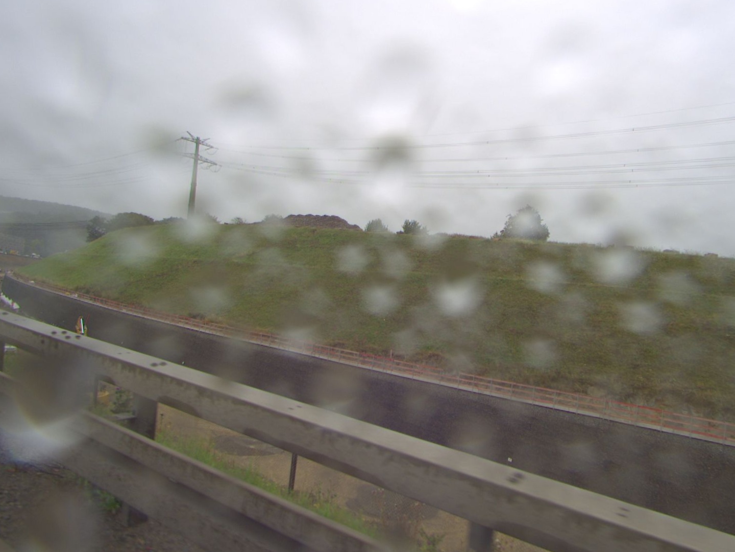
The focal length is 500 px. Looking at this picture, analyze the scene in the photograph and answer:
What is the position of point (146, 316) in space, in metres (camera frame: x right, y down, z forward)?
(-34.76, 6.14, 82.09)

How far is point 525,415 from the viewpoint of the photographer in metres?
39.5

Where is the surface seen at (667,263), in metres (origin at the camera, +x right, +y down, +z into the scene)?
(34.02, -1.39, 54.92)

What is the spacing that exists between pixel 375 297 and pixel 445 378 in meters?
22.5

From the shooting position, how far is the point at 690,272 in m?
52.3

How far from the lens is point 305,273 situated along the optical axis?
79.9m

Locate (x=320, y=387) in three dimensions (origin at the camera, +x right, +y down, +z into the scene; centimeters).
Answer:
(-496, 1138, 5370)

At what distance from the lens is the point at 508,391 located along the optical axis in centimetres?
4357

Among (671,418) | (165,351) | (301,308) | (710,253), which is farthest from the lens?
(165,351)

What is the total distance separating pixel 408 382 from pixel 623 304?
22.6 metres

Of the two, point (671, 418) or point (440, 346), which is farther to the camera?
point (440, 346)

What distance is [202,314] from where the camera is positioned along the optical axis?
78603 millimetres

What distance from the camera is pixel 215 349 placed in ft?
221

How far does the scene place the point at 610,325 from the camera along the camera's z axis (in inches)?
1816

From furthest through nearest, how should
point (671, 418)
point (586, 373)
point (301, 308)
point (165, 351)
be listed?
point (165, 351), point (301, 308), point (586, 373), point (671, 418)

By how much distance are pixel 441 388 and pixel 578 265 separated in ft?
88.4

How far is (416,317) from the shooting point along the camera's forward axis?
57.8 m

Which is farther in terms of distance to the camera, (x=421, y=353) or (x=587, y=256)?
(x=587, y=256)

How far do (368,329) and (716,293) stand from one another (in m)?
36.8

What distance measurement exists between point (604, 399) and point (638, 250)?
30148mm

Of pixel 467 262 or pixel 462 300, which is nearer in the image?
pixel 462 300

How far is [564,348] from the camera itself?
45280 mm

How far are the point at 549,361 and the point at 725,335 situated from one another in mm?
14596
